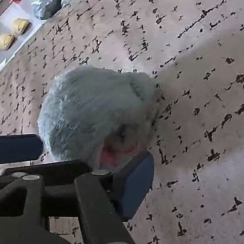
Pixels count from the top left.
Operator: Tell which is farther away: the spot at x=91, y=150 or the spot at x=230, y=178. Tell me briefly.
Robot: The farther one is the spot at x=91, y=150.
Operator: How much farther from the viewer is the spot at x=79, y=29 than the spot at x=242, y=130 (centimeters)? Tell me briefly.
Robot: 22 cm more distance.
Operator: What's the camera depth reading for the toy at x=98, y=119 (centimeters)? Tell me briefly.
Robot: Roughly 23 cm.
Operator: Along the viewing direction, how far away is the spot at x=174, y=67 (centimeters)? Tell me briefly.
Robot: I'd say 27 cm.
